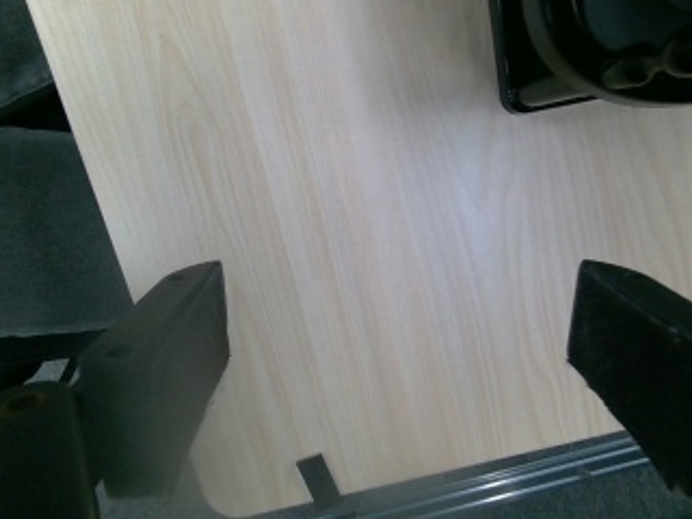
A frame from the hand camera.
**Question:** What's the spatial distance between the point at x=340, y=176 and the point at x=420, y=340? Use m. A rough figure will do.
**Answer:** approx. 0.13m

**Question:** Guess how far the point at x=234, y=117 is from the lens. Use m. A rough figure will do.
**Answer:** approx. 0.29m

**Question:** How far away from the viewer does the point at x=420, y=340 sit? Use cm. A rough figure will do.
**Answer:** approx. 33cm

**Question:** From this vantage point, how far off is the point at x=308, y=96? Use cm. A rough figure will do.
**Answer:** approx. 29cm

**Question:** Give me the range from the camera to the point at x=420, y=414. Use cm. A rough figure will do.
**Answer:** approx. 34cm

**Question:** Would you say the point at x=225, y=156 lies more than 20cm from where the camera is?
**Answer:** yes

